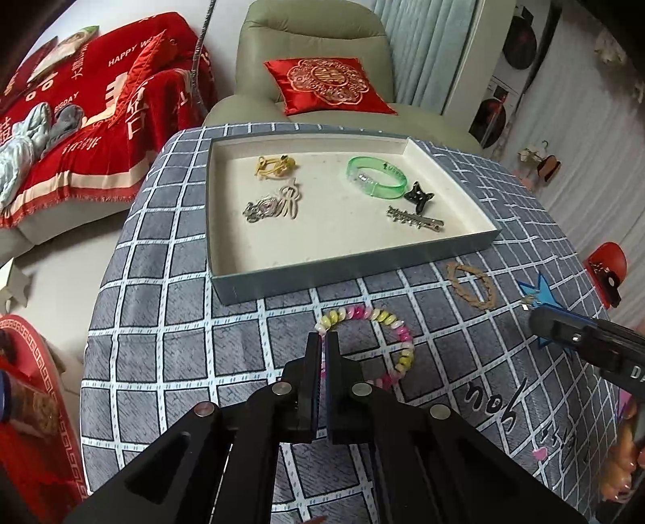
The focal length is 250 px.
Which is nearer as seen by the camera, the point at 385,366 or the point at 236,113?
the point at 385,366

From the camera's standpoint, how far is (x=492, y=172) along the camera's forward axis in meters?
0.424

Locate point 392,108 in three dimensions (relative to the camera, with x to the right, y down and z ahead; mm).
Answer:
(269, -667, 806)

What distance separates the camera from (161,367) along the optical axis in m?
0.132

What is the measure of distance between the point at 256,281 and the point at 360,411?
0.105 metres

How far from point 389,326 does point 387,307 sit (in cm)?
1.5

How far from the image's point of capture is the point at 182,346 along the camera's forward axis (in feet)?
0.472

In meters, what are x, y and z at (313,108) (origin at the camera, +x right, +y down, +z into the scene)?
(-0.041, -0.545, 0.678)

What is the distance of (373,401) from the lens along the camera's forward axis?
72 millimetres

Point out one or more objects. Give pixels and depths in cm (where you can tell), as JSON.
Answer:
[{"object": "pink-yellow bead bracelet", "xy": [396, 325]}, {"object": "green bangle", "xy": [376, 175]}, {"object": "red cushion", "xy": [327, 85], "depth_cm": 68.5}, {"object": "silver hair clip", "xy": [415, 218], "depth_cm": 24.0}, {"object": "braided brown ring", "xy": [472, 284]}, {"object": "red-covered sofa", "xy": [93, 121]}]

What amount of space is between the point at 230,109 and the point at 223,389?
0.698 meters

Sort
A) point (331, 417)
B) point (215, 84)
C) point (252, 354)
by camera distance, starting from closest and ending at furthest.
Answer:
point (331, 417)
point (252, 354)
point (215, 84)

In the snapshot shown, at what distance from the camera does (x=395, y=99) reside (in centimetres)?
106.1

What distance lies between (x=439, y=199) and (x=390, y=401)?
290mm

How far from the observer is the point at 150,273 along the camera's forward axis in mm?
168

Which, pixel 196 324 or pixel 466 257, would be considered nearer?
pixel 196 324

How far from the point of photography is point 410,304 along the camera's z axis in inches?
7.46

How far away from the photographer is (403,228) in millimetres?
237
